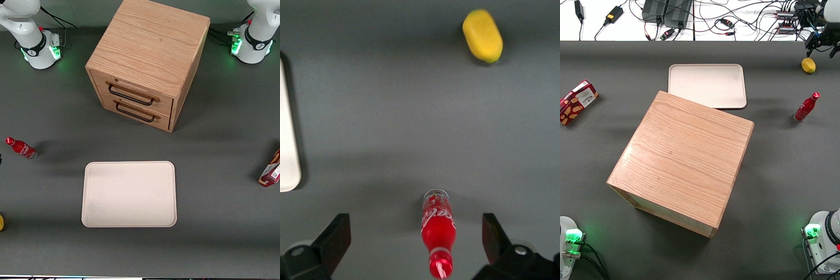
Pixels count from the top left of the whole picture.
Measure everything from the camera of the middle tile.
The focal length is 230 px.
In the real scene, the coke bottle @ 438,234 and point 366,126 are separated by 23.1 centimetres, point to point.
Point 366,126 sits 42.0 centimetres from the camera.
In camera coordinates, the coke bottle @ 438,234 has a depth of 29.8 centimetres.
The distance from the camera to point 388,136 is 42.2 centimetres.
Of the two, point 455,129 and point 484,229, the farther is point 455,129.
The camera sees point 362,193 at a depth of 44.2 centimetres.
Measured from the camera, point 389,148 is 42.5 centimetres away.
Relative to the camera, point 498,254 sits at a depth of 10.1 centimetres.
